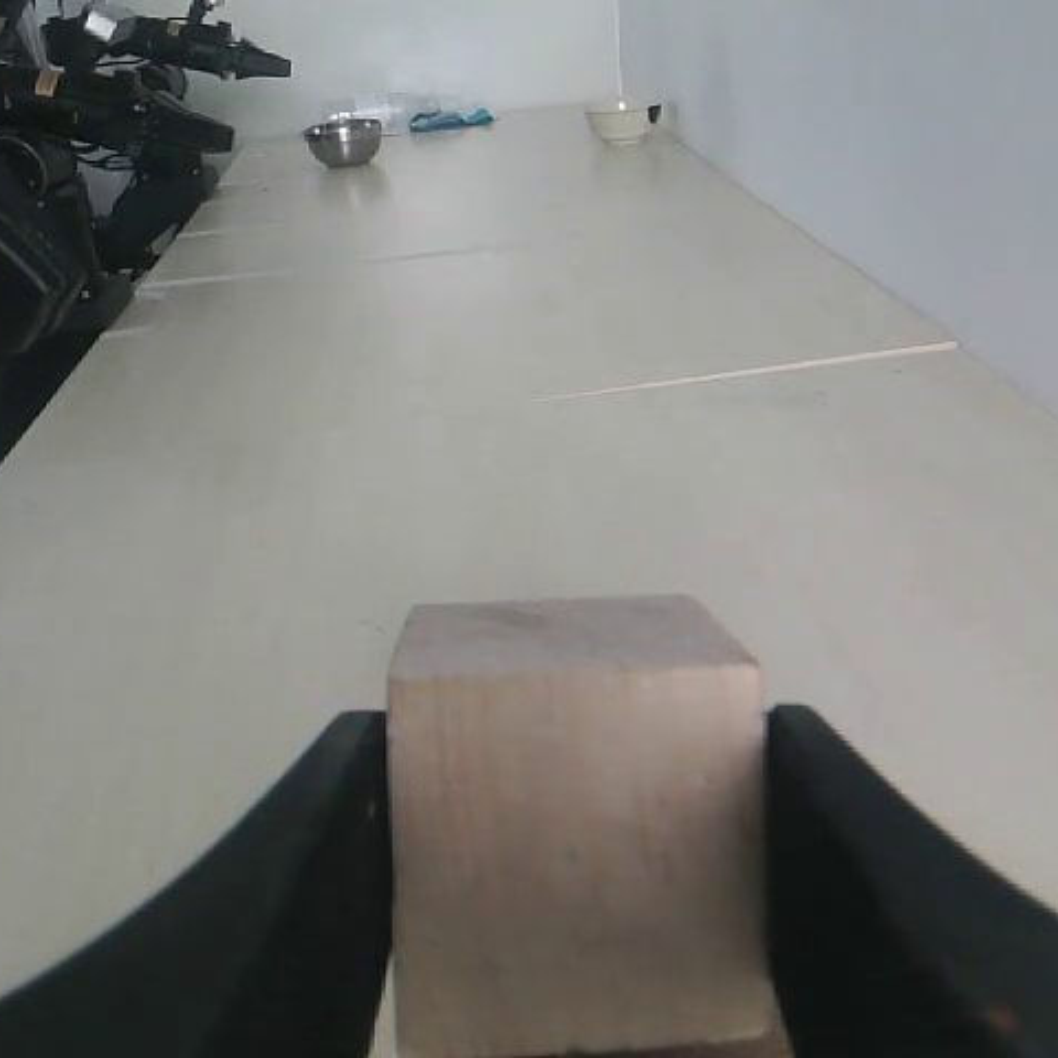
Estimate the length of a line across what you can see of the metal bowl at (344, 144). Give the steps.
Real size ≈ 11.0 cm
Edges: (307, 142), (380, 142)
Size in pixels = 380 - 307 = 73 px
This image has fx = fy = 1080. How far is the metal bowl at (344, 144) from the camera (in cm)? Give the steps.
Depth = focal length × real size / size in pixels = 1080 × 11.0 / 73 = 162.7 cm
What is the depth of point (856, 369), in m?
0.773
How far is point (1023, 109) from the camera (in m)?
0.665
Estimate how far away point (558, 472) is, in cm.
68.2
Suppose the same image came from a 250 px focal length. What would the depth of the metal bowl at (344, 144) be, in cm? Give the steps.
Depth = focal length × real size / size in pixels = 250 × 11.0 / 73 = 37.7 cm
